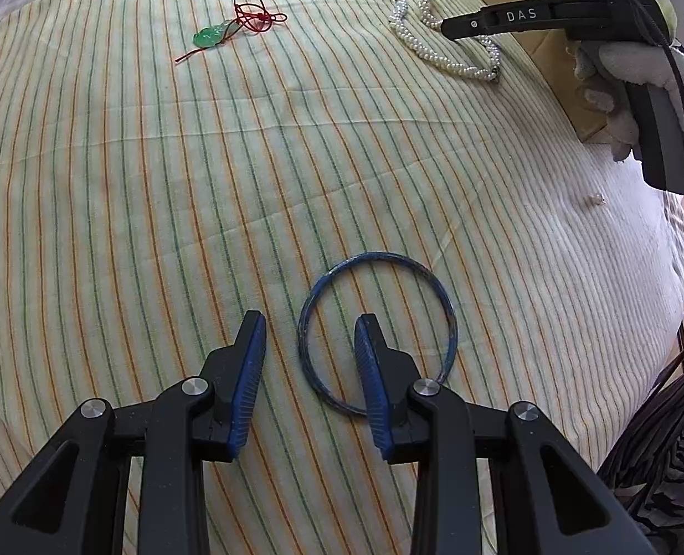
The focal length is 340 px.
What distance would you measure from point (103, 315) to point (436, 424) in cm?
11.6

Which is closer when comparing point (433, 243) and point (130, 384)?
point (130, 384)

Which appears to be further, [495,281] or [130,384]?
[495,281]

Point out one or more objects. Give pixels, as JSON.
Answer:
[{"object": "blue bangle", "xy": [378, 329]}]

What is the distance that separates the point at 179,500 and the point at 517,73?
1.082 feet

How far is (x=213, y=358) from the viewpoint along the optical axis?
0.287 ft

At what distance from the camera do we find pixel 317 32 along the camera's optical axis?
17.1cm

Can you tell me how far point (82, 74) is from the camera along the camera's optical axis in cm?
11.8

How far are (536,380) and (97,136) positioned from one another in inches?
9.87

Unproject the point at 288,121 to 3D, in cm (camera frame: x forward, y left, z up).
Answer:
(14.8, 2.4, 7.4)

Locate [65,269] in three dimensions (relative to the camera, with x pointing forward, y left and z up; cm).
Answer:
(10.2, 10.8, -0.1)

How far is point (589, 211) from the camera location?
20.9 centimetres

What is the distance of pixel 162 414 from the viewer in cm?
6.3

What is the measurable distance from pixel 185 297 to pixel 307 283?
0.155 ft

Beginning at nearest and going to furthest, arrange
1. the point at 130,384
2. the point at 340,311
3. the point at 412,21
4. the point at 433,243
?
the point at 130,384 < the point at 340,311 < the point at 433,243 < the point at 412,21

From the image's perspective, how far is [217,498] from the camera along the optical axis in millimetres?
103

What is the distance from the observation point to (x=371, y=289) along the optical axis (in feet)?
0.463

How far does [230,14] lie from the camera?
0.157 m
